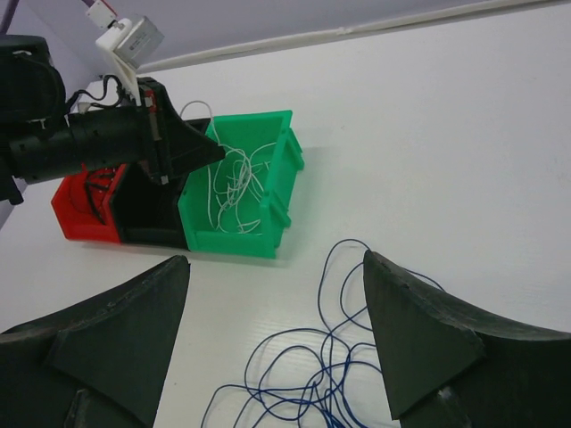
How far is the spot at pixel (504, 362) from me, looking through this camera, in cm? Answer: 5.3 centimetres
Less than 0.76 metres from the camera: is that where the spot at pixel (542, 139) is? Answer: Yes
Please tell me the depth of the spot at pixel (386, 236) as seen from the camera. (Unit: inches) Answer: 15.8 inches
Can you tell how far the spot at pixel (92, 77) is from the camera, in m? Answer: 0.840 metres
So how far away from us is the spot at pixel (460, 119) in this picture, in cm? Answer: 43.9 centimetres
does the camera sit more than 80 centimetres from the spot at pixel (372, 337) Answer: No
